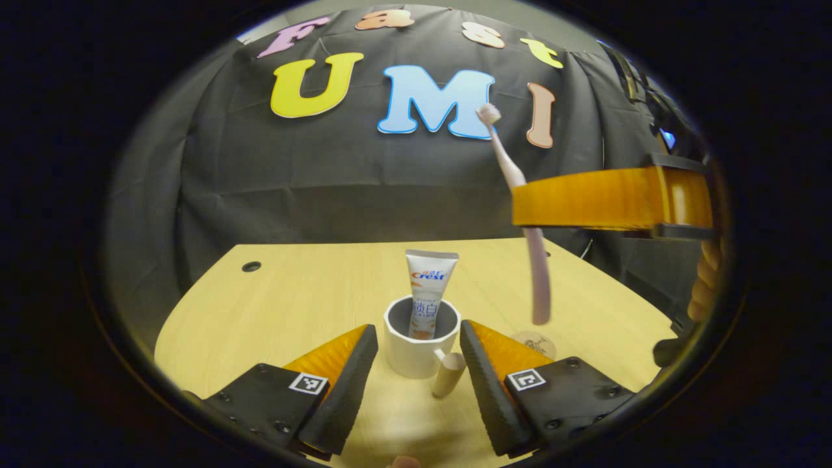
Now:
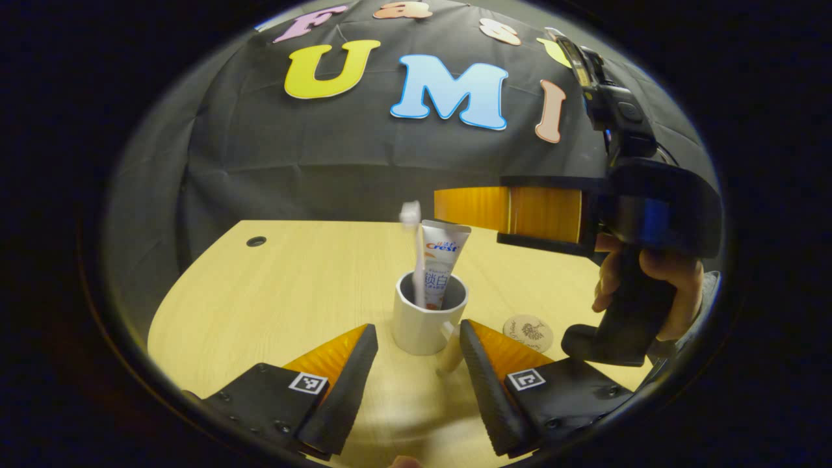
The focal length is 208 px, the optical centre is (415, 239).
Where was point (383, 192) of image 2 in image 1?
[376, 212]
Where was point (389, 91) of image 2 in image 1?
[375, 106]
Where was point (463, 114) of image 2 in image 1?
[451, 126]
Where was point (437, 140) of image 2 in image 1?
[427, 155]
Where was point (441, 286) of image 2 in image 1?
[431, 314]
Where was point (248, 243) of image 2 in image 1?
[244, 268]
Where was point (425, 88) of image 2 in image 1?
[411, 101]
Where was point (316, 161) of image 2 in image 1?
[307, 182]
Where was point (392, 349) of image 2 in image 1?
[387, 371]
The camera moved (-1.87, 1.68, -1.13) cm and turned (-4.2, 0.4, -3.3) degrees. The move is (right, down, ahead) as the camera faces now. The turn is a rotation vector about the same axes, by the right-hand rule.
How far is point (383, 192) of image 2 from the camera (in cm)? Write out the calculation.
In image 1: (376, 212)
Lens distortion: small
Without the rotation = (376, 212) rotated by (4.2, -0.4, 3.3) degrees = (376, 194)
Shift in x = 376 - 383 = -7 px, too small to triangulate
Estimated depth ≈ 67.2 cm
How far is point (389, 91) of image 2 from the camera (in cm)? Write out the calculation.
In image 1: (375, 106)
Lens distortion: too large to triangulate
Estimated depth ≈ 49.8 cm
